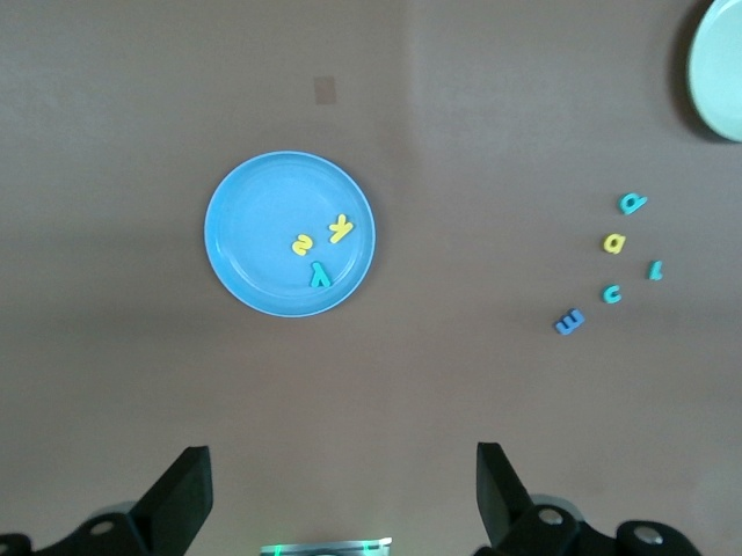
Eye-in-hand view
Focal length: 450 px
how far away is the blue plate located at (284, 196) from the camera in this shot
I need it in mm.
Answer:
535
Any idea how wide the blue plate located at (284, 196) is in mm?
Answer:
198
